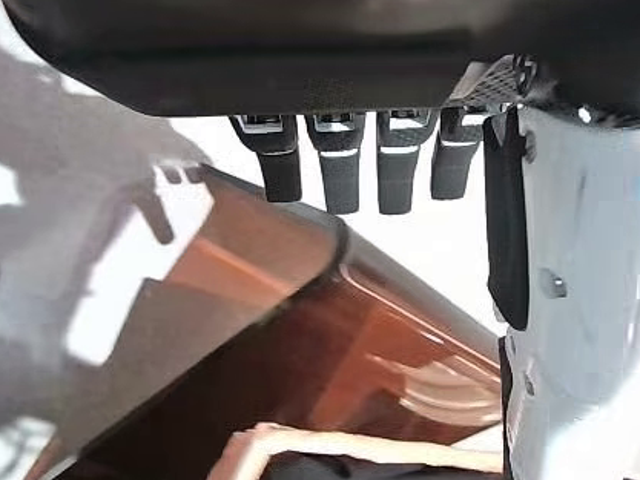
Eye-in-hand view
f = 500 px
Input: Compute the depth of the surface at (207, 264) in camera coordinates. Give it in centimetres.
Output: Seen from the camera, the surface at (207, 264) lies at a depth of 51.6 centimetres.
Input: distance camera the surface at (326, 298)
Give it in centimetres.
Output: Measured from the camera, the surface at (326, 298) is 26.7 centimetres away.
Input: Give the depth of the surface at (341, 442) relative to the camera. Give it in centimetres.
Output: The depth of the surface at (341, 442) is 21.0 centimetres.
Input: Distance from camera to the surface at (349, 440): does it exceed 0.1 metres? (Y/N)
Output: Y
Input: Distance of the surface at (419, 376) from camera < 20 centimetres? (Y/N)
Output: N
